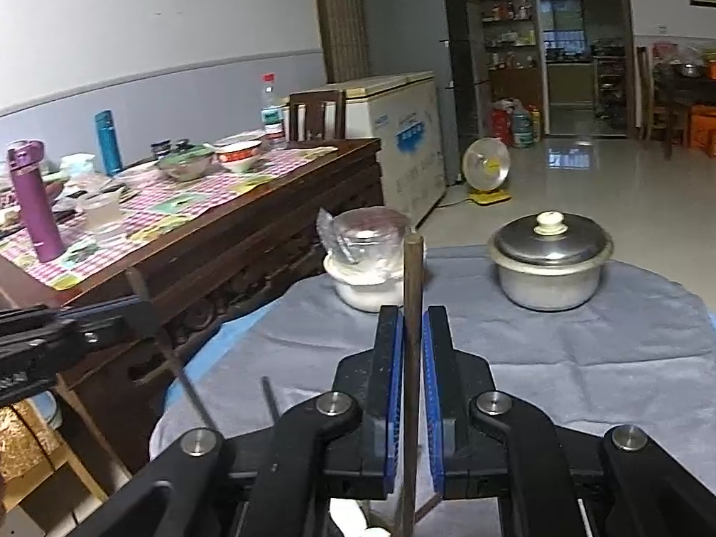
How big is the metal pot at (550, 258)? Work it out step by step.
Real span ≈ 16.4 cm
Edges: (541, 213), (566, 309)
Span in pixels = sqrt((566 - 541)^2 + (309 - 213)^2) = 99 px
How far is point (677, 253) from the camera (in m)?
1.905
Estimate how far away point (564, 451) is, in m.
0.067
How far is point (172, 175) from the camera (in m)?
0.975
